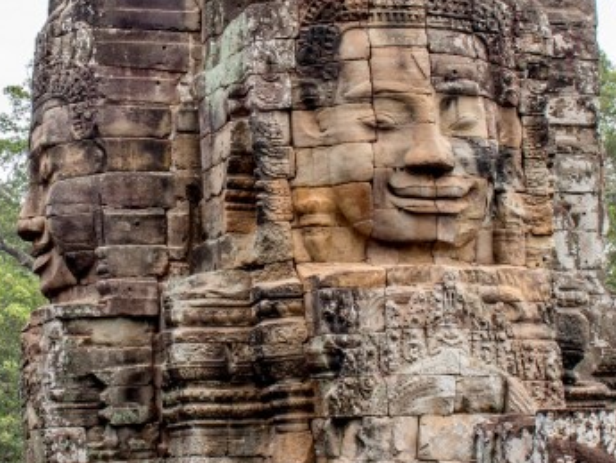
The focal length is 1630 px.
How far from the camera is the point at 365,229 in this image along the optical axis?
35.6 feet

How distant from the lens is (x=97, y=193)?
11.9 meters

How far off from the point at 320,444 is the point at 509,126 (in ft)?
8.76

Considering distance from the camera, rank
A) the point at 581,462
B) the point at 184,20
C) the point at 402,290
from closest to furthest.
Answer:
the point at 581,462 → the point at 402,290 → the point at 184,20

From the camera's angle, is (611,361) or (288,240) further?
(611,361)

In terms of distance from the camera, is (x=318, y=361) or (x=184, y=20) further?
(x=184, y=20)

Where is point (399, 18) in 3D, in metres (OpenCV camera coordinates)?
(0.61, -1.43, 10.99)

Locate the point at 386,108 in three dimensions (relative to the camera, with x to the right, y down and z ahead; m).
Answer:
(0.52, -0.82, 10.88)

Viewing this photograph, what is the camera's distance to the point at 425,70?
1096 cm

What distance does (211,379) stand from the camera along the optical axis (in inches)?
440

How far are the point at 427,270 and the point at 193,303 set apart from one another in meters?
1.65

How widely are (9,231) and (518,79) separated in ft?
74.4

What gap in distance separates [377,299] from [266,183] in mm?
1134

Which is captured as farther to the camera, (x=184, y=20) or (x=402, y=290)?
(x=184, y=20)

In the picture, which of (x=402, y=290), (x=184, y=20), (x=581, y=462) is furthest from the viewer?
(x=184, y=20)

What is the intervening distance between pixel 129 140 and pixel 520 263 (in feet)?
9.87

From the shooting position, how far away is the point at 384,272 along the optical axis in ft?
35.1

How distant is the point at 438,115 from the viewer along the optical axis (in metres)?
11.0

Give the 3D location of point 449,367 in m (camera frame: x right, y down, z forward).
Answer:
(0.88, 0.85, 10.35)

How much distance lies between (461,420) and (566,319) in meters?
3.41

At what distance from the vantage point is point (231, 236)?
11.3m

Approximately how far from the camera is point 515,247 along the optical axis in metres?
11.3

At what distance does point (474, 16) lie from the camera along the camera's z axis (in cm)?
1124
